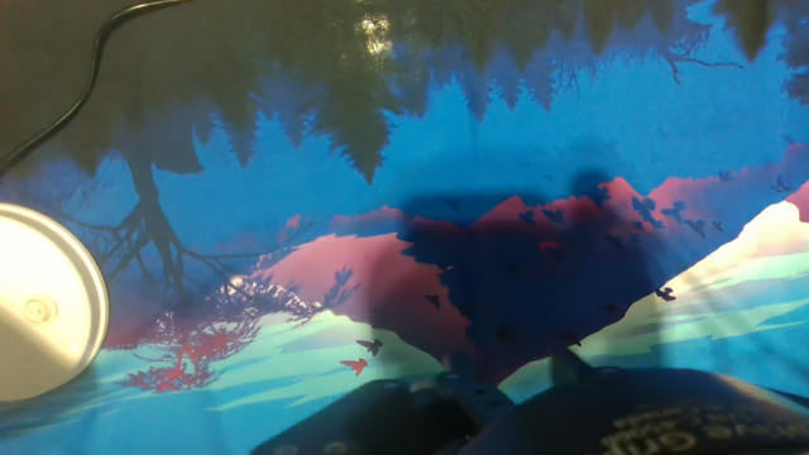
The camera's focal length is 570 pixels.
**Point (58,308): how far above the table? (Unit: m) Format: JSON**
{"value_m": 0.025}

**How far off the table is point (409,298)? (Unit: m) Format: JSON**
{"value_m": 0.000}

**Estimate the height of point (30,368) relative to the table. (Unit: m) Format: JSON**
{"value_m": 0.023}

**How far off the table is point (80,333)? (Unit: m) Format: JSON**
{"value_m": 0.020}

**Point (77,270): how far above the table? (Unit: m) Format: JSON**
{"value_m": 0.018}

